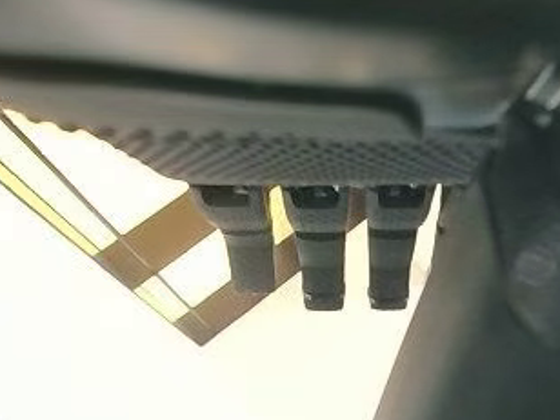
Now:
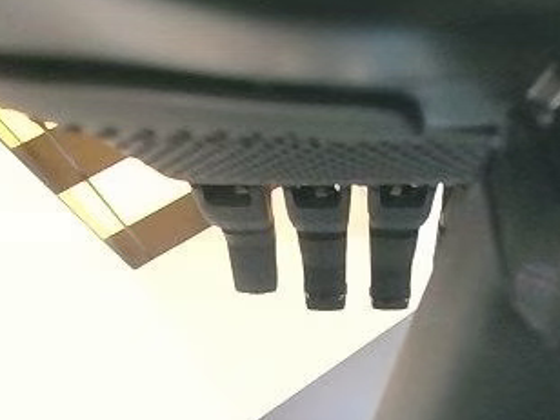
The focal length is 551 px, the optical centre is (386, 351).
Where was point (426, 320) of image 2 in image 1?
on the gripper
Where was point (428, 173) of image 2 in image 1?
on the gripper
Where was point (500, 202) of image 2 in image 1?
on the gripper
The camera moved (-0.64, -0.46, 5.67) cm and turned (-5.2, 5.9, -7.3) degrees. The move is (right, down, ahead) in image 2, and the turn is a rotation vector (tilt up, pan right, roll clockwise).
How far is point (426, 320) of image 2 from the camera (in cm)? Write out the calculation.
Same point in image 1: it moves with the camera, so can't triangulate
Estimated depth ~ 6.2 cm
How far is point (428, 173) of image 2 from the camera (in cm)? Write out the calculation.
Same point in image 1: it moves with the camera, so can't triangulate
Estimated depth ~ 6.8 cm
